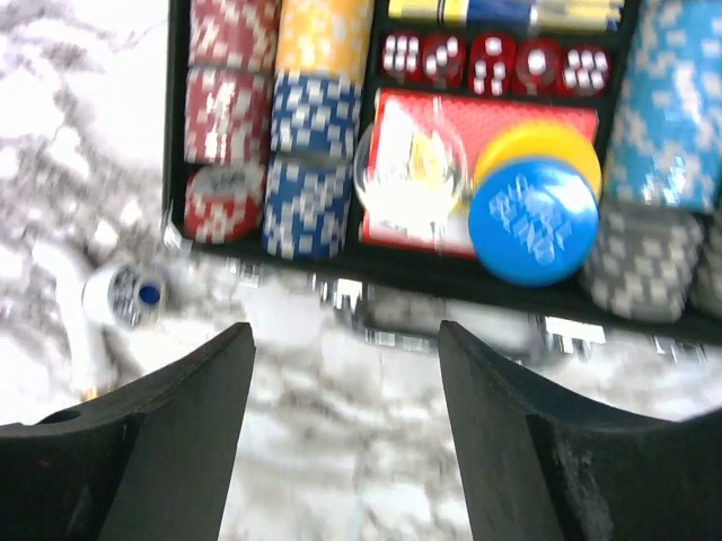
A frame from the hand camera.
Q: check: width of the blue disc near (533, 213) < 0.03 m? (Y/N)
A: N
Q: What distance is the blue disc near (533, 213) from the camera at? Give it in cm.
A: About 17.6 cm.
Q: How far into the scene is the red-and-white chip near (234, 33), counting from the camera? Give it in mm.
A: That's 188 mm.
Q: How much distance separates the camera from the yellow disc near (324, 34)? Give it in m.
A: Around 0.178 m.
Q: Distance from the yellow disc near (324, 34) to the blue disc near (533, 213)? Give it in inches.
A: Straight line: 4.4 in.
